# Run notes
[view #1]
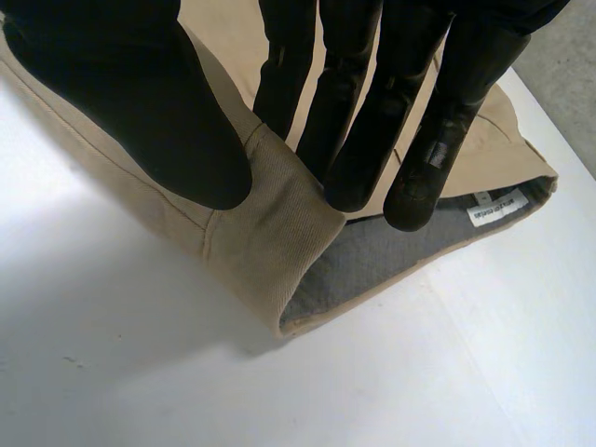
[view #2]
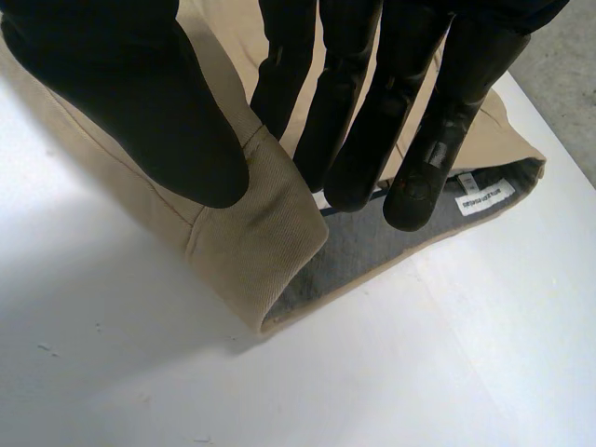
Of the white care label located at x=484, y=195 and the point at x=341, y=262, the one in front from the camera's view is the point at x=341, y=262.
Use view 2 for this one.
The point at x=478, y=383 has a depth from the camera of 8.9 inches.
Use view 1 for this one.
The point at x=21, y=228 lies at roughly 5.3 inches from the camera.
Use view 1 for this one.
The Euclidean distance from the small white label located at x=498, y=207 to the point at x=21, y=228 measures 13.3 inches.
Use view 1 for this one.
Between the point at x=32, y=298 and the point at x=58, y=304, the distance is 0.3 inches.
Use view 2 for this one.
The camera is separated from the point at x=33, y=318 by 4.9 inches.
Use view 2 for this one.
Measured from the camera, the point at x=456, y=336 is 9.2 inches away.
